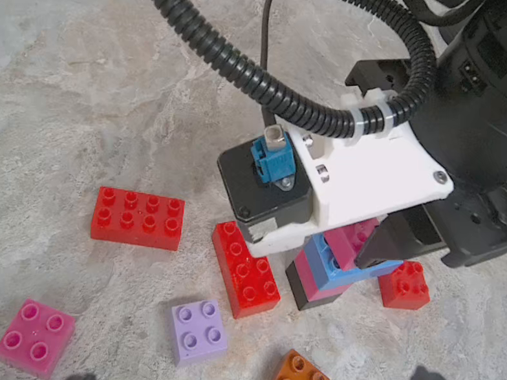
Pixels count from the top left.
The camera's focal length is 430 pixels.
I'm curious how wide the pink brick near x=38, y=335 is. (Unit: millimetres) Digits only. 34
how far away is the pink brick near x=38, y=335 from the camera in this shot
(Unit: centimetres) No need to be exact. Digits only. 25
